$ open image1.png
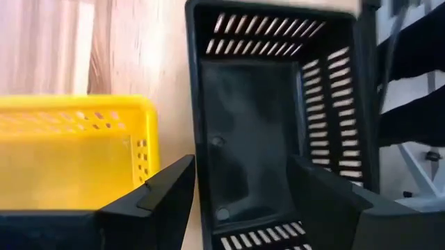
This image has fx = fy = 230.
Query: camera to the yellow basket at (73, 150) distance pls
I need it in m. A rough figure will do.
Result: Approximately 0.14m.
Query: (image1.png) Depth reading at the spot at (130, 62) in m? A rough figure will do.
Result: About 0.15m.
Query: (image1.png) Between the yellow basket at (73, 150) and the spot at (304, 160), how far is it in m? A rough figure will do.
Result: ~0.14m
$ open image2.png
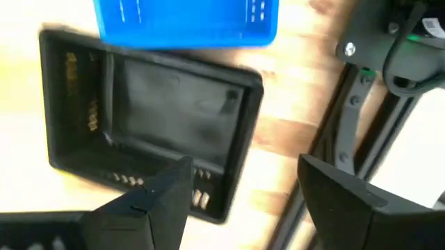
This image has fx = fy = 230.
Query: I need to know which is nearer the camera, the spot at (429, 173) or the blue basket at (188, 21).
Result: the blue basket at (188, 21)
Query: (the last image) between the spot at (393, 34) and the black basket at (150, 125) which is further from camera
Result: The black basket at (150, 125) is further.
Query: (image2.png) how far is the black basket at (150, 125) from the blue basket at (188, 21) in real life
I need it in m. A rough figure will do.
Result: It's about 0.12m.
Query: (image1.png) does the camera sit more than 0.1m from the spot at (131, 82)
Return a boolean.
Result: True
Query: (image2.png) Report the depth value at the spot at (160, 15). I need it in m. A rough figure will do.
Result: It's 0.20m away.
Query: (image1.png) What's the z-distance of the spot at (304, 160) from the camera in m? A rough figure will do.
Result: 0.10m, roughly.
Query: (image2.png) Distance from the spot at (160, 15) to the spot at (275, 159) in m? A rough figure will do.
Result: Best guess: 0.20m.
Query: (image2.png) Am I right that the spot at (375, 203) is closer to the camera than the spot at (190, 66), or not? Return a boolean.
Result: True
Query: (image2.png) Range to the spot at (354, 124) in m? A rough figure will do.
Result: 0.22m.
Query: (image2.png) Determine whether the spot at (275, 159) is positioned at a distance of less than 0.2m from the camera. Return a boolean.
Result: False
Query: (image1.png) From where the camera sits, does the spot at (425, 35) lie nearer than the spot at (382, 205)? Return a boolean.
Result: False
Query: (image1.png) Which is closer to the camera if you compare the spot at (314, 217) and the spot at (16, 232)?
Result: The spot at (16, 232).
